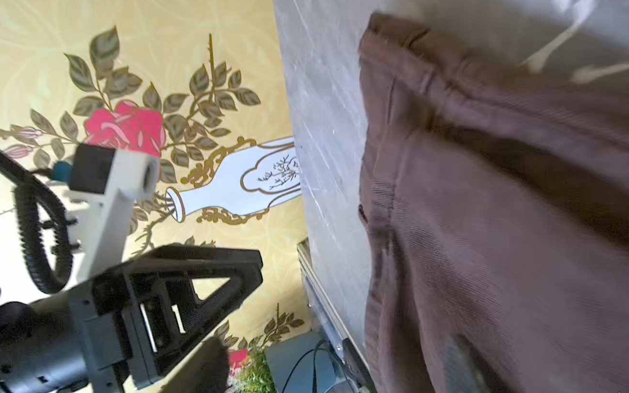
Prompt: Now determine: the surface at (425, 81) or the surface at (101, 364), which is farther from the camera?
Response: the surface at (101, 364)

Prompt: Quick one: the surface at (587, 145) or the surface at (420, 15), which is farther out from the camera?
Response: the surface at (420, 15)

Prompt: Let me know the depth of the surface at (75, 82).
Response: 40.8 cm

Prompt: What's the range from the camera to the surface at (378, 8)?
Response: 19.6 cm

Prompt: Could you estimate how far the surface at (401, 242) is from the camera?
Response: 22.0 cm

